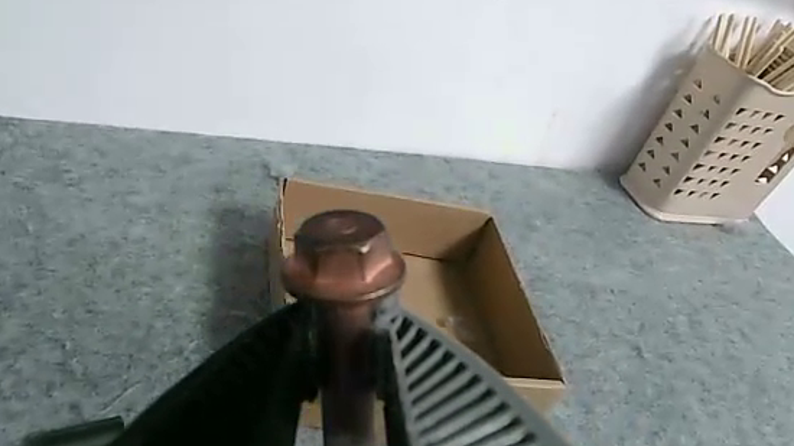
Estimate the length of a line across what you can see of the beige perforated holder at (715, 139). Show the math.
Actual span ≈ 15.5 cm
Opposite edges: (680, 221), (767, 84)
Apparent span = √((767 - 680)² + (221 - 84)²) = 162 px
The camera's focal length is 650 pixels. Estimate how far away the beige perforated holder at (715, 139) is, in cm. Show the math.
Depth = focal length × actual span / apparent span = 650 × 15.5 / 162 = 62.2 cm
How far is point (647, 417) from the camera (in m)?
0.428
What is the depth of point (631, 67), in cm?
60.1
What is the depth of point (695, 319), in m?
0.530
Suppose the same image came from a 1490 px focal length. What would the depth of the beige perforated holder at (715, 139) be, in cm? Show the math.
Depth = focal length × actual span / apparent span = 1490 × 15.5 / 162 = 142.6 cm
